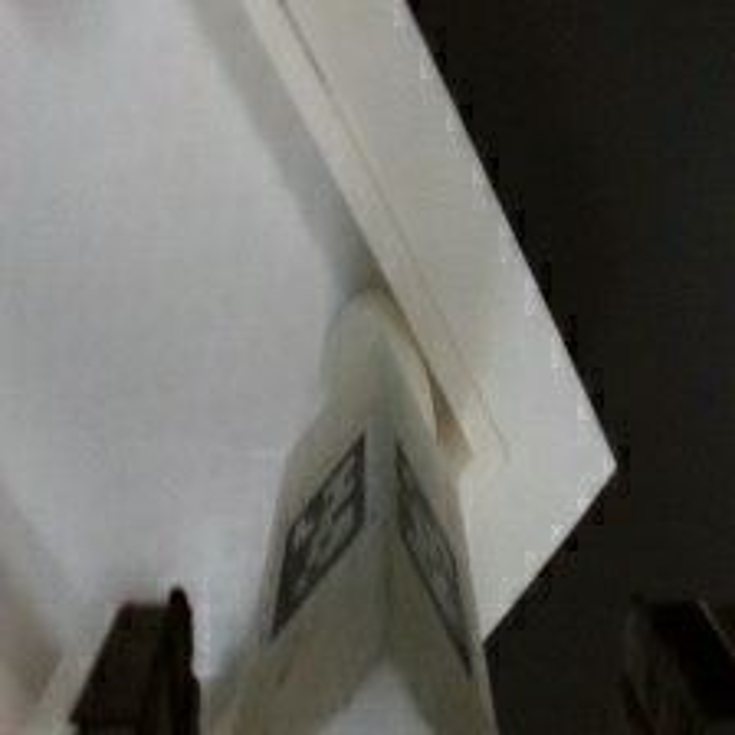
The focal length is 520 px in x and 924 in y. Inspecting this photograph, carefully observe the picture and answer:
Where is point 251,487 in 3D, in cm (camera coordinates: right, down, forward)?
(-3.9, 2.2, 16.5)

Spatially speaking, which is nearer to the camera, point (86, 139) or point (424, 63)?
point (424, 63)

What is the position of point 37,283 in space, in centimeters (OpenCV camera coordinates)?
(-9.8, -1.3, 15.3)

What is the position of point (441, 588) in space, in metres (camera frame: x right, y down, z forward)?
(0.012, 0.022, 0.088)

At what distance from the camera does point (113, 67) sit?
141mm

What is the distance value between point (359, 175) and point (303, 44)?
0.02 m

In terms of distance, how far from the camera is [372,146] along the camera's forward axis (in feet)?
0.39

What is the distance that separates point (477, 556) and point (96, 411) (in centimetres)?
11.7

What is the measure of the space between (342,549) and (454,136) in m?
0.06

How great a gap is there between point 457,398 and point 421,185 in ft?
0.10

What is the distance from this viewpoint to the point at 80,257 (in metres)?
0.15

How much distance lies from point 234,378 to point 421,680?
0.347 ft

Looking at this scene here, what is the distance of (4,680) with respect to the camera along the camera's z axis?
17.6cm

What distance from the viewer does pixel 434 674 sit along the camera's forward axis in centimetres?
7.1

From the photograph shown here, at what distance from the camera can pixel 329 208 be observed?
148 millimetres

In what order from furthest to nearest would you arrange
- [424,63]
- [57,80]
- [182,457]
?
[182,457] > [57,80] > [424,63]

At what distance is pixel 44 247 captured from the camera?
151mm

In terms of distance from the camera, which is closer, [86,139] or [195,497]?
[86,139]

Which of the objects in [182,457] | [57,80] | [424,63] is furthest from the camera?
[182,457]

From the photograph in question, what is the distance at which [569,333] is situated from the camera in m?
0.16

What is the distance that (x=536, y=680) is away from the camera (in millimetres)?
180

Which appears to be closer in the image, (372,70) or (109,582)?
(372,70)

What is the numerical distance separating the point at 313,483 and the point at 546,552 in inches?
2.74
